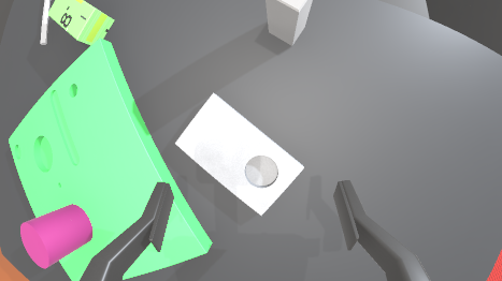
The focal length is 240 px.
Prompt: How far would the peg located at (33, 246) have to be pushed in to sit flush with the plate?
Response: roughly 53mm

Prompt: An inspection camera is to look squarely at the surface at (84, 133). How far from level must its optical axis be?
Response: roughly 90°

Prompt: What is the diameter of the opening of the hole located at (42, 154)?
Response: roughly 34mm

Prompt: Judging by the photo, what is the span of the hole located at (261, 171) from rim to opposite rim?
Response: roughly 21mm

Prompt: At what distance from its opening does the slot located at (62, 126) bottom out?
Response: roughly 3mm

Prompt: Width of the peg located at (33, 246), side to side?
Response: roughly 36mm

